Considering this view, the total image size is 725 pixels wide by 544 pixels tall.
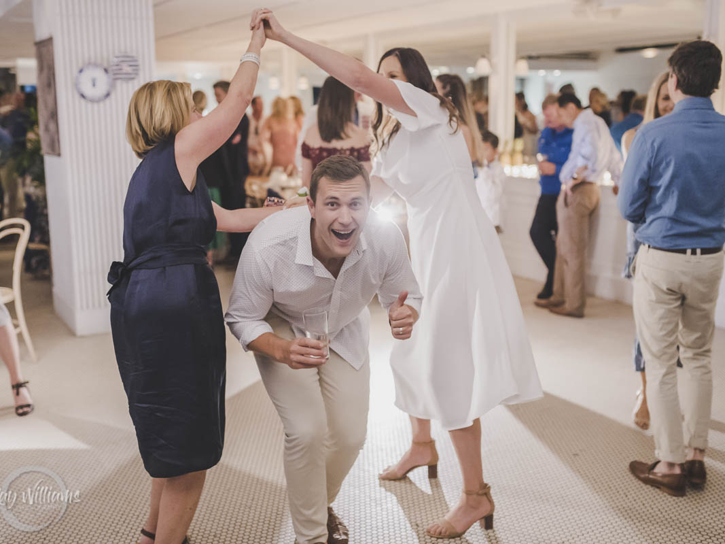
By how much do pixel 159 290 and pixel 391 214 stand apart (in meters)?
3.51

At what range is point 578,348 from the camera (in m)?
4.55

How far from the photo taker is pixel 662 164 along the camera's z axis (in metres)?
2.57

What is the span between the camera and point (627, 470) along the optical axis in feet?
9.50

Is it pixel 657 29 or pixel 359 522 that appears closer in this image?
pixel 359 522

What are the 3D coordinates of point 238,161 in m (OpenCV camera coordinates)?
(-1.21, -1.08, 7.04)

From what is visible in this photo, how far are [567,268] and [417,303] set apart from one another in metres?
3.47

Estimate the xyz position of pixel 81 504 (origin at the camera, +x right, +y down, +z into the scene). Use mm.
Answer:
(-1041, 861, 2671)

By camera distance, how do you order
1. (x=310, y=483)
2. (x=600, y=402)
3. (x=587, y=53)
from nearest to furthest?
(x=310, y=483) → (x=600, y=402) → (x=587, y=53)

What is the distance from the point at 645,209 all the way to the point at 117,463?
237 centimetres

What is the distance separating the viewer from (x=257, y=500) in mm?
2685

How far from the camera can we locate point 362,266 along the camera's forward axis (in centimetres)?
207

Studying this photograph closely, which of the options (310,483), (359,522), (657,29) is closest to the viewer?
(310,483)

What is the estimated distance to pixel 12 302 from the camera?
19.4ft

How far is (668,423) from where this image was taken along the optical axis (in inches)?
107

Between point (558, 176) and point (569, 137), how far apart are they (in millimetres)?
304

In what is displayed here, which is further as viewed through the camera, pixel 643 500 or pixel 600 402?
pixel 600 402

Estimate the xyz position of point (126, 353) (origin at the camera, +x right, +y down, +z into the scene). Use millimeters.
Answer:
(-660, 229, 2014)

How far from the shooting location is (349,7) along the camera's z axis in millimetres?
7535

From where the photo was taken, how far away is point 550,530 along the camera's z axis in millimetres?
2464

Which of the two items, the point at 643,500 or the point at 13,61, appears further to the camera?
the point at 13,61

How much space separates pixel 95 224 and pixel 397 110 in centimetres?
319

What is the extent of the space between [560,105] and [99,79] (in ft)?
10.6
